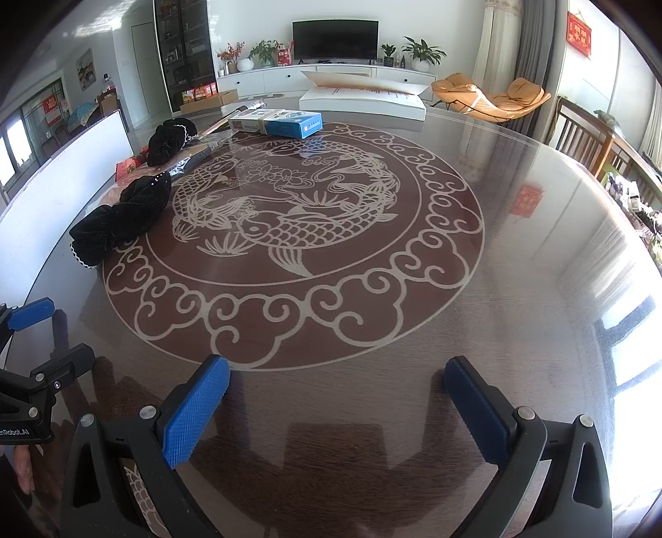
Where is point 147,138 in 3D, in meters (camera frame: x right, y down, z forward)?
(-0.409, -0.318, 0.372)

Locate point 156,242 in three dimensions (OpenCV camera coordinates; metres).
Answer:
(-0.145, -0.033, 0.167)

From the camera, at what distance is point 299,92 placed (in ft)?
7.153

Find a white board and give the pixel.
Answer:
(62, 170)

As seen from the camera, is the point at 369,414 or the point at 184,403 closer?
the point at 184,403

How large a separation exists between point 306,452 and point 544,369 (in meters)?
0.139

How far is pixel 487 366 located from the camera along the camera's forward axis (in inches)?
4.41

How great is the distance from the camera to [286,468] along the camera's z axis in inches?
3.41

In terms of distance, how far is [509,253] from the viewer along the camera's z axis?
0.160 m

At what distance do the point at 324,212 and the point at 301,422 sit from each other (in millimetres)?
140

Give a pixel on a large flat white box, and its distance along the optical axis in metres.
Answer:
(364, 97), 0.326 metres

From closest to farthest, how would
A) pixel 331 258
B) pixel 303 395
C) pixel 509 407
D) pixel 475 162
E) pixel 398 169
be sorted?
pixel 509 407, pixel 303 395, pixel 331 258, pixel 398 169, pixel 475 162

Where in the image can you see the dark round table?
[517, 290]

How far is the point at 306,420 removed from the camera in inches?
3.95

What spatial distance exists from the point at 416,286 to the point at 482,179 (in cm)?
17.8

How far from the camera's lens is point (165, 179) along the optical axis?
0.173 metres

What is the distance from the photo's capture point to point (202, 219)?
0.593 feet

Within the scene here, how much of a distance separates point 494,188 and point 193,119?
564mm

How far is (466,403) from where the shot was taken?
0.085m

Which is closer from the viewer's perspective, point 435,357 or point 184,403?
point 184,403
